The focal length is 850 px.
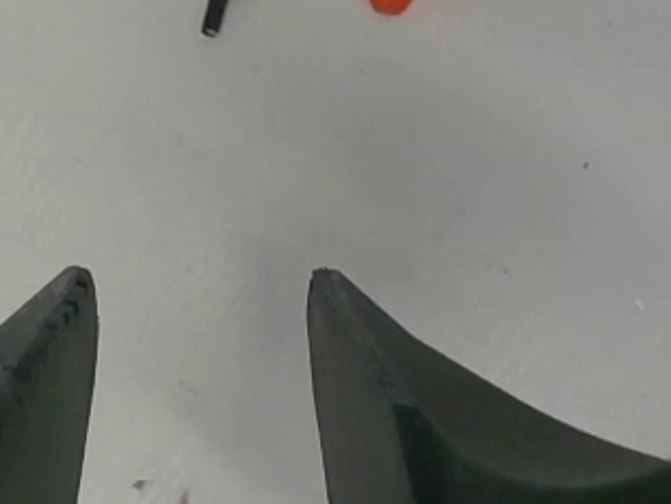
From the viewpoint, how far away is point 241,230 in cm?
28.1

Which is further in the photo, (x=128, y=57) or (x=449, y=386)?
(x=128, y=57)

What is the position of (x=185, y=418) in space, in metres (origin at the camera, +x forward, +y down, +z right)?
(0.281, 0.055, -0.051)

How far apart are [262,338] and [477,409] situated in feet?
0.64

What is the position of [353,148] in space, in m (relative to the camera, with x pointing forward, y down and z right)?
(0.281, -0.035, 0.005)

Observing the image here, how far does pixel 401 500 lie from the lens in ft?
0.27

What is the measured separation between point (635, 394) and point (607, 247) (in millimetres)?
46

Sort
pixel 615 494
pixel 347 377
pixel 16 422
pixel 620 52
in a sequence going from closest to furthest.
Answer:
pixel 615 494 → pixel 16 422 → pixel 347 377 → pixel 620 52

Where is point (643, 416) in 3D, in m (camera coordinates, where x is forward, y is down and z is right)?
(0.280, 0.050, 0.093)

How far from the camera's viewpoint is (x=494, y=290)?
0.28 m

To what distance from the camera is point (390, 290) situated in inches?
11.05

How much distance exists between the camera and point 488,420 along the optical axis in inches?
3.39

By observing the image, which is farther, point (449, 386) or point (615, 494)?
point (449, 386)

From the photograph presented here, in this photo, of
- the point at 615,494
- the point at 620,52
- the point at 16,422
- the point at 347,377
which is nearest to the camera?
the point at 615,494

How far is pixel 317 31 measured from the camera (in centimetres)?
28.1

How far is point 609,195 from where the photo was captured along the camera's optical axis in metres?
0.28

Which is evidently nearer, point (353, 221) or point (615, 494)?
point (615, 494)

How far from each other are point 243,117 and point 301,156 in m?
0.02

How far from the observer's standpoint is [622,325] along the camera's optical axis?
0.28m

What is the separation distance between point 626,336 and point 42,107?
0.677ft

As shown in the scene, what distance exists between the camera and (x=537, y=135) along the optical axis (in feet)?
0.92

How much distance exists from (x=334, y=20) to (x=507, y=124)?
0.07m
